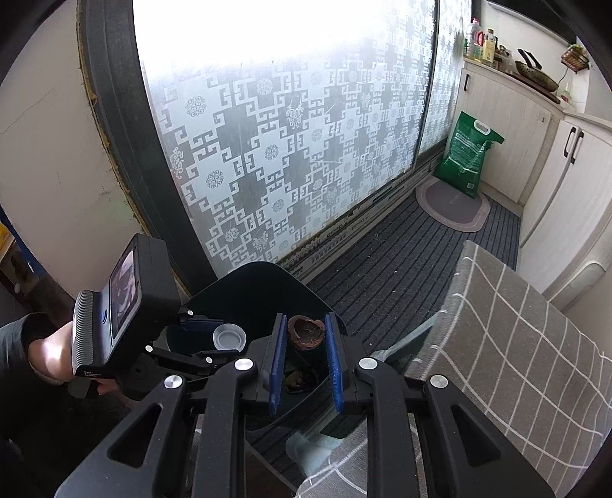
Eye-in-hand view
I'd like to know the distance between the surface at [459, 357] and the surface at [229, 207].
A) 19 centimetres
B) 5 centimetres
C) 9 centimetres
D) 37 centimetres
D)
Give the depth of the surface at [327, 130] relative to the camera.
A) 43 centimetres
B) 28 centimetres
A)
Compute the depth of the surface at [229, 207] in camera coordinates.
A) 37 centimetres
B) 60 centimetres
A)
